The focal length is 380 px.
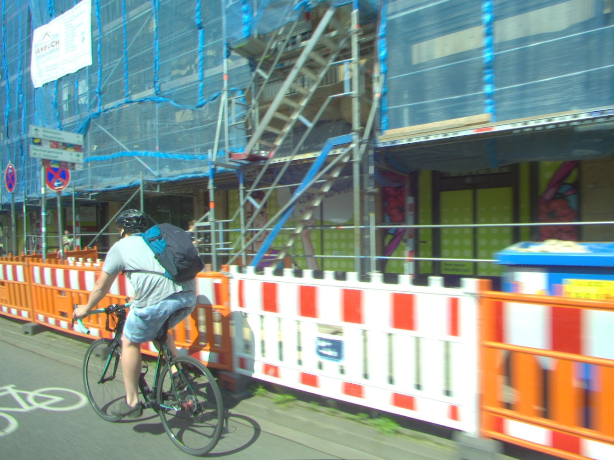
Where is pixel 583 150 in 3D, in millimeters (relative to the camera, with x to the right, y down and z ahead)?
(3377, -943, 4450)

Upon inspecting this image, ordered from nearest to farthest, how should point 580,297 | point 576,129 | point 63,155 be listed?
point 580,297
point 576,129
point 63,155

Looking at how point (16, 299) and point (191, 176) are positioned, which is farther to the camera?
point (191, 176)

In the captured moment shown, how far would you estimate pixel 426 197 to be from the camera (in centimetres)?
786

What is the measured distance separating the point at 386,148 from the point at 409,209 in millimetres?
1308

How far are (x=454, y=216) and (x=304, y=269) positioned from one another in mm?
3710

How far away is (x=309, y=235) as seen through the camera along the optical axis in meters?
9.25

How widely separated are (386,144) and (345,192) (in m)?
3.14

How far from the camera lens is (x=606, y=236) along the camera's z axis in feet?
18.9

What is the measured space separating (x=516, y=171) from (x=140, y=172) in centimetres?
840

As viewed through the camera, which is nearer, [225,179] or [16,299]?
[16,299]

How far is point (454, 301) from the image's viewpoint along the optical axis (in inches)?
288

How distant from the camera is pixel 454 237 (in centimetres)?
786

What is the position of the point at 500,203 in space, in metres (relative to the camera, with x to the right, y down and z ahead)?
(3.86, -0.50, 7.33)

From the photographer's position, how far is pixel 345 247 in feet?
28.5

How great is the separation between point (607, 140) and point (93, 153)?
37.6 feet

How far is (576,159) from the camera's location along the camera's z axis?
178 inches

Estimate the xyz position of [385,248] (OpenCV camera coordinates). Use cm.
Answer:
(171, 38, 809)

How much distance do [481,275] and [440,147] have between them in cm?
344

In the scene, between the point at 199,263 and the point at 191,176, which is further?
the point at 191,176

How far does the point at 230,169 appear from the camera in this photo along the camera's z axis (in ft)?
22.2

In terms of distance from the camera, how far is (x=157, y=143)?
9090mm

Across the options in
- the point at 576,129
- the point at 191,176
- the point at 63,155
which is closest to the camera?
the point at 576,129
